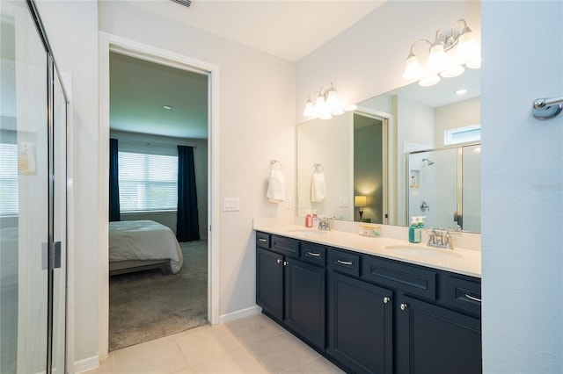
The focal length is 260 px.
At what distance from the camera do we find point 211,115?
248 centimetres

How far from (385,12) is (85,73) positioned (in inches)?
90.8

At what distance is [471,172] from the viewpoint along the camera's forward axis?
5.38ft

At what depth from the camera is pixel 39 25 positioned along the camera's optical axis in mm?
986

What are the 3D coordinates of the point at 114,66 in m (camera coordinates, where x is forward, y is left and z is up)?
(3.04, 1.96, 1.42)

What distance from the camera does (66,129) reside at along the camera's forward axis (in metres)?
1.69

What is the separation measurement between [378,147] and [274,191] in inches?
43.2

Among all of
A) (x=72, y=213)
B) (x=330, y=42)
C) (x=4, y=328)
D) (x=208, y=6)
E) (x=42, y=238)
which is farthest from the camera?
(x=330, y=42)

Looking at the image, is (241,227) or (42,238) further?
(241,227)

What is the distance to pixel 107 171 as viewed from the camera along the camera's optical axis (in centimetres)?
197

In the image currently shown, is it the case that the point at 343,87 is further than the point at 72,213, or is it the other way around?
the point at 343,87

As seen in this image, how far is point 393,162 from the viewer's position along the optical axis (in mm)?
2076

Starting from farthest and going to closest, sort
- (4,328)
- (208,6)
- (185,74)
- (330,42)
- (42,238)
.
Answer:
(185,74)
(330,42)
(208,6)
(42,238)
(4,328)

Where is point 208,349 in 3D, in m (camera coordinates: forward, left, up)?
(2.04, 0.57, -1.28)

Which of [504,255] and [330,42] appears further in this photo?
[330,42]

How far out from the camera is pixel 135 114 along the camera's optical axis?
4.89 m

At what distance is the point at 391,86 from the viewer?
2053 millimetres

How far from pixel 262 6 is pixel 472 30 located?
150cm

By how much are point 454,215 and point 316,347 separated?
1391mm

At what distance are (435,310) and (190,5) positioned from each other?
2655 mm

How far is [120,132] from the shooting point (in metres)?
6.14

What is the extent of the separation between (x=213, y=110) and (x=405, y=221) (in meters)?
1.94

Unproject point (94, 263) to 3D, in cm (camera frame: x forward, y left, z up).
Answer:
(186, 134, -55)
